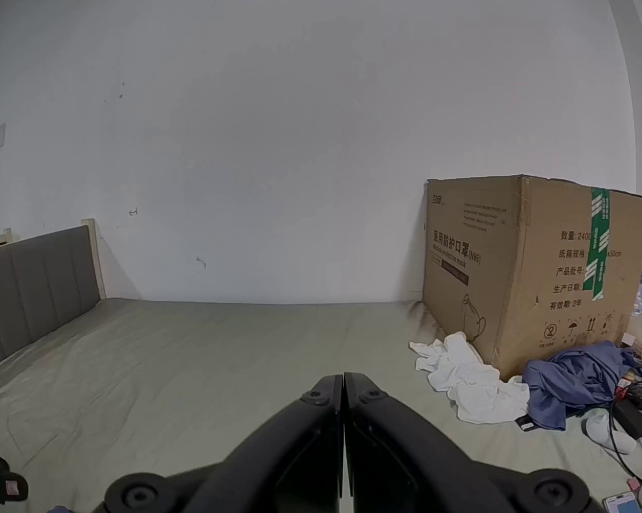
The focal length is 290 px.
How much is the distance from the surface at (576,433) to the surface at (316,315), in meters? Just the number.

0.874

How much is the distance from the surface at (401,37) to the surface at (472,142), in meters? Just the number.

0.530

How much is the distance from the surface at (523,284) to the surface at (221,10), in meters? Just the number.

1.489

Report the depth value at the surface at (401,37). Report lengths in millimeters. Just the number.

932

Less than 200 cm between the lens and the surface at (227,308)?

yes

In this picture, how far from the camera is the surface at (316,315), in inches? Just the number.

41.0

